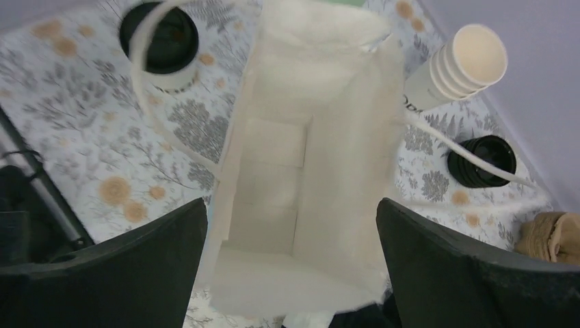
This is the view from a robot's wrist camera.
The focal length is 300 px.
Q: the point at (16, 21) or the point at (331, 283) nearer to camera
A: The point at (331, 283)
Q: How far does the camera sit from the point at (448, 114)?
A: ~57.0 cm
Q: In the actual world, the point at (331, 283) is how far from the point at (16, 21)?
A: ~54.4 cm
